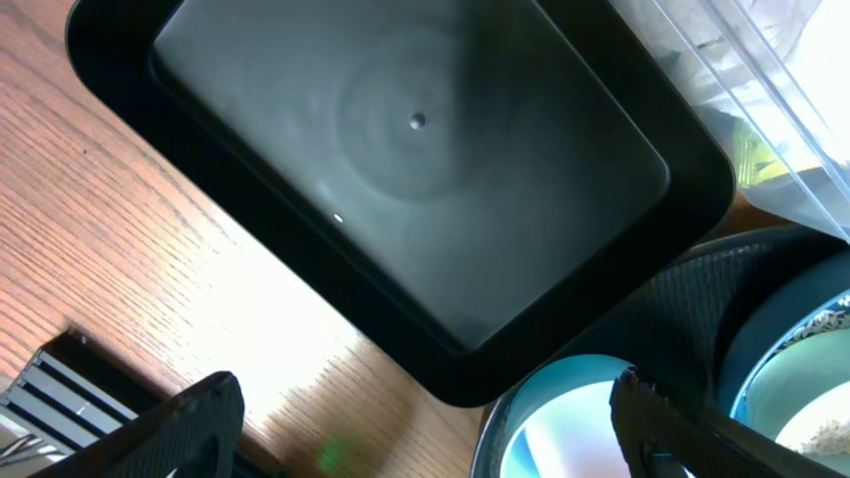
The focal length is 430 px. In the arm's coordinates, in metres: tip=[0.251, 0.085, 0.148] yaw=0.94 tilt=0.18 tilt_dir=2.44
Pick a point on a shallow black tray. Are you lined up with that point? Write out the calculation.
Shallow black tray: pixel (397, 158)
Going straight down, the gripper lands at: (424, 222)
Gap right in the picture ≈ -0.014 m
Gap up in the picture ≈ 0.037 m
Picture right, in the arm's axes = (cos(yaw), sin(yaw)) = (cos(0.94), sin(0.94)) = (0.590, 0.808)
Picture up, in the arm's axes = (-sin(yaw), cos(yaw)) = (-0.808, 0.590)
Move = gap right × picture right + gap up × picture up = -0.014 × (0.590, 0.808) + 0.037 × (-0.808, 0.590) = (-0.038, 0.011) m
New position = tip + move = (0.251, 0.085) + (-0.038, 0.011) = (0.213, 0.096) m
Length of the move = √((-0.038)² + 0.011²) = 0.040 m
Lined up (within 0.02 m)? 0.040 ≥ 0.02, so no
